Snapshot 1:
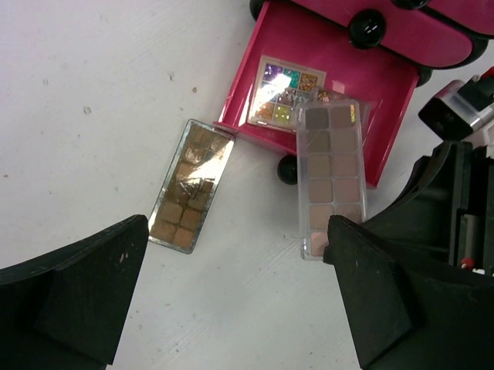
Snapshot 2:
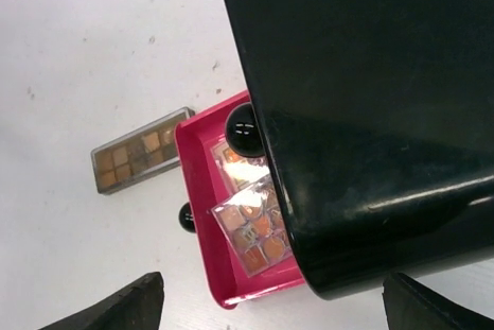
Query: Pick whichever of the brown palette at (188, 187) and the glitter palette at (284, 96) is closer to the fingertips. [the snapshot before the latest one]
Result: The brown palette.
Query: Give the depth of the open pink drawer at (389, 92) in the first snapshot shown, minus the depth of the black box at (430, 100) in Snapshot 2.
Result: 155mm.
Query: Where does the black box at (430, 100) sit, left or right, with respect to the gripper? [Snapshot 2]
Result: Right.
